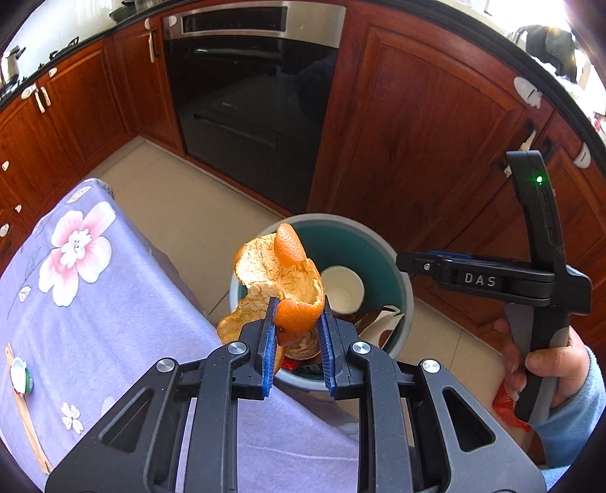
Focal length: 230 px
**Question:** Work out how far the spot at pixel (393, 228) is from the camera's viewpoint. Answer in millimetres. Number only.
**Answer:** 537

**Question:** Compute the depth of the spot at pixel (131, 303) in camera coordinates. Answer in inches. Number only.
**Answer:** 7.5

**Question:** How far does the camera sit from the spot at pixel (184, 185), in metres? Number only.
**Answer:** 0.913

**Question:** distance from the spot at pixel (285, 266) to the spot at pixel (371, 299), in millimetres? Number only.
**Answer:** 306

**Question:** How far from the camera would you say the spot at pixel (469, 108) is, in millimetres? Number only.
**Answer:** 241

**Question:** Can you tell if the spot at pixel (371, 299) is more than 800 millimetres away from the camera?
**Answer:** no

